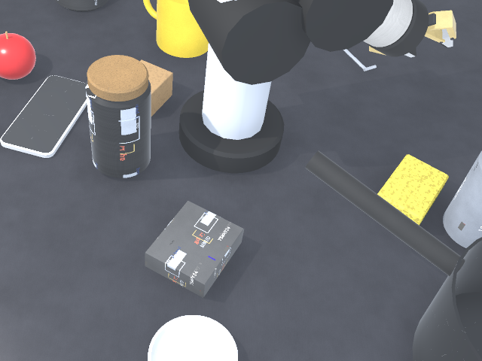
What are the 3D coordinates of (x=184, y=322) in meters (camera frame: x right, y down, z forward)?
(-0.056, 0.141, 0.592)

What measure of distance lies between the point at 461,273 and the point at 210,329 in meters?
0.26

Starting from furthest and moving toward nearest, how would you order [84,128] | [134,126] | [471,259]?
[84,128] → [134,126] → [471,259]

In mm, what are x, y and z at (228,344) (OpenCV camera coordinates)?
(-12, 160, 582)

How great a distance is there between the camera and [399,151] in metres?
0.81

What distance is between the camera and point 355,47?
0.97 meters

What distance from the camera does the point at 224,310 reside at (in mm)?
619

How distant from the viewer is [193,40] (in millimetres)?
874

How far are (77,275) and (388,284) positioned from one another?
0.34 meters

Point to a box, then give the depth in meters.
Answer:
(194,248), 0.634 meters

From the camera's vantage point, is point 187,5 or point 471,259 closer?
point 471,259

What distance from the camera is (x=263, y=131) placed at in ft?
2.48

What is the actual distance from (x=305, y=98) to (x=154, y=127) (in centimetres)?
22.7

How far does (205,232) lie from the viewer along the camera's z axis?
649 mm

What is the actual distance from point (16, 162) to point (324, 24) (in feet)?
1.30

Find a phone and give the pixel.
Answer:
[47, 117]

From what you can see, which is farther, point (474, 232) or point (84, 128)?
point (84, 128)

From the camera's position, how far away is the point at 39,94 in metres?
0.79

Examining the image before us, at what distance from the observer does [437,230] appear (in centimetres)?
72.6
